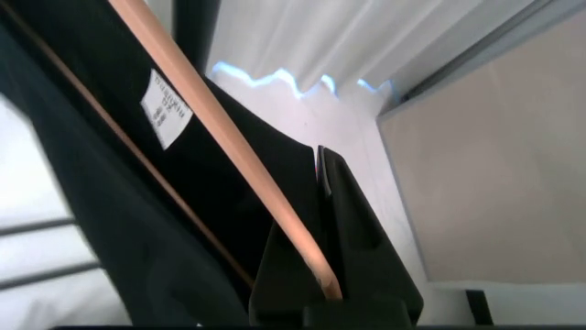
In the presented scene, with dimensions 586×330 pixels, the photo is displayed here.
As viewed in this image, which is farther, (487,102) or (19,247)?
(487,102)

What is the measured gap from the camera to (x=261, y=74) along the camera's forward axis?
129.1 centimetres

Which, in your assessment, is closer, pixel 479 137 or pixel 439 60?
pixel 479 137

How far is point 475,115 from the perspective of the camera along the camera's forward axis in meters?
1.076

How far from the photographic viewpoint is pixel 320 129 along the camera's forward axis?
4.390ft

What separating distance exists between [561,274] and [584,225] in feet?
0.565

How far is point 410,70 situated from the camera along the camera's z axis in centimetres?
142.6

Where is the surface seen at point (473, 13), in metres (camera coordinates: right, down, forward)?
(0.652, -0.536, 1.044)

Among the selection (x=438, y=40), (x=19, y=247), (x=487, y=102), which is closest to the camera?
(x=19, y=247)

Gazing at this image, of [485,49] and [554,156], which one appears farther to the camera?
[485,49]

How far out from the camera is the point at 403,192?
54.31 inches

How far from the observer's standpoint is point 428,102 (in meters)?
1.232

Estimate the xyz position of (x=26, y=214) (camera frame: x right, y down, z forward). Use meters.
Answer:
(-0.765, 0.143, 0.853)

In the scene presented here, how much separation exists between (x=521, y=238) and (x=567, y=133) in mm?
366

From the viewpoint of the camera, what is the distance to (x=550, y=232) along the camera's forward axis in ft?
3.019

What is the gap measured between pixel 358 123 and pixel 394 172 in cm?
28.9

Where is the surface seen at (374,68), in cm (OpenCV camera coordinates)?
(39.4, -44.7, 138.2)

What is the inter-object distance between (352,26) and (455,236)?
0.910 m

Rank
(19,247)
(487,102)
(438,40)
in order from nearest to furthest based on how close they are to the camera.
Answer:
(19,247) < (487,102) < (438,40)

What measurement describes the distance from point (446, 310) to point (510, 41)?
109.9 cm

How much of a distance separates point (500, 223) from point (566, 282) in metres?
0.234

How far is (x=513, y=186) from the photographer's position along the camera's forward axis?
3.271ft

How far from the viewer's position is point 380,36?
3.801 feet
